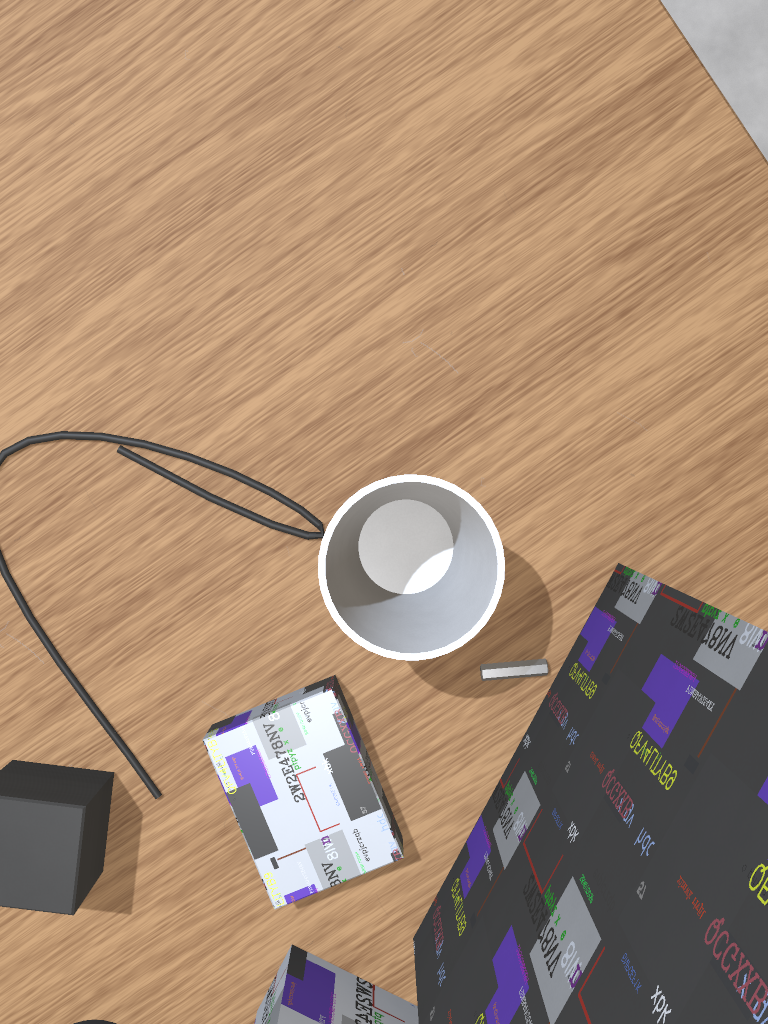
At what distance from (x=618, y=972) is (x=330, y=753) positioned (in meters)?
0.216

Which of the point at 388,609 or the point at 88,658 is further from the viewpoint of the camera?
the point at 88,658

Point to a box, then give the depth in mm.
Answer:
(304, 792), 490 mm

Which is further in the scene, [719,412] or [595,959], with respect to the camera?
[719,412]

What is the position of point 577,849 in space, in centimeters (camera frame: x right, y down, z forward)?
(7.1, 12.4, 37.2)

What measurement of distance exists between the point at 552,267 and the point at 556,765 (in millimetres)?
240

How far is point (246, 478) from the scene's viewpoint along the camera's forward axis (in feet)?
1.663

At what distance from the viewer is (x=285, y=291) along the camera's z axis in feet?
1.658

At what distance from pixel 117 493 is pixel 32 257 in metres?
0.124

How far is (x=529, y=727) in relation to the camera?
1.691ft

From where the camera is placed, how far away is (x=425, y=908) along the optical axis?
0.524 metres

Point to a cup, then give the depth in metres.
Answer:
[411,567], 0.509 metres

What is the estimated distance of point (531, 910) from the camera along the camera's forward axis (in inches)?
15.17

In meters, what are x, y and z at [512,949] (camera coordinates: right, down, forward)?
(0.049, 0.165, 0.384)

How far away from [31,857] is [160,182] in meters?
0.328

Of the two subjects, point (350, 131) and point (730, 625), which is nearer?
point (730, 625)

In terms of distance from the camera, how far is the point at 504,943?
1.296 feet

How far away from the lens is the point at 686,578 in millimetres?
514

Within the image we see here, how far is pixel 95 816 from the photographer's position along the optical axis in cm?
48.9
